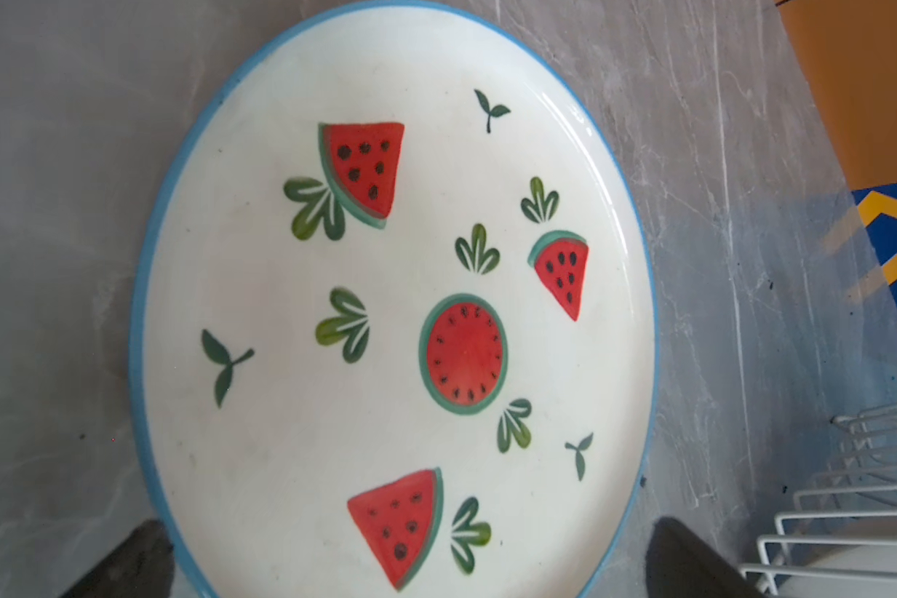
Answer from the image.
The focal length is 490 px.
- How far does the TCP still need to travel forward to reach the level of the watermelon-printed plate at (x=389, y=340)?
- 7.1cm
